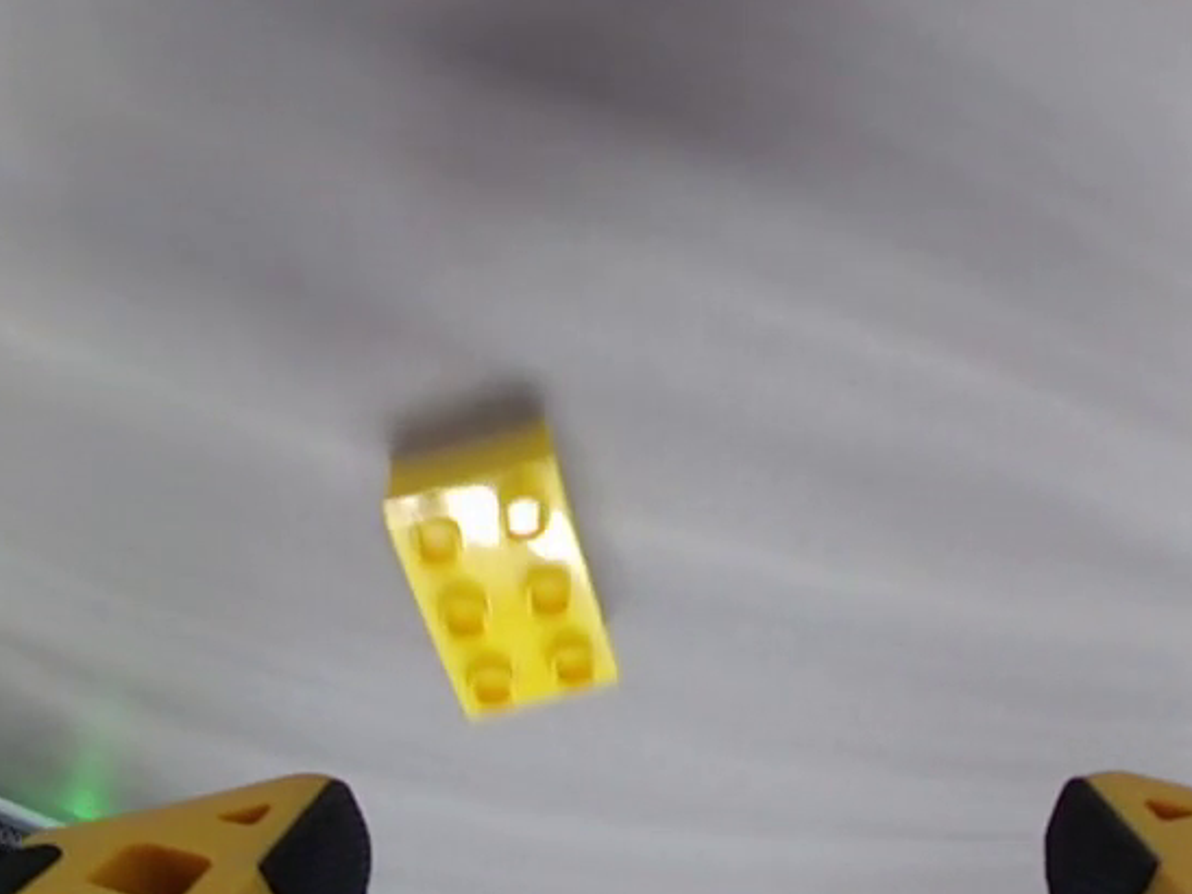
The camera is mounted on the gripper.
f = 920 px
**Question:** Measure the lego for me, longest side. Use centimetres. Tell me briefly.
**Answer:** Somewhere around 5.1 centimeters.

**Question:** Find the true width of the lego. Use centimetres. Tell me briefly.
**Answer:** That'd be about 3.1 centimeters.

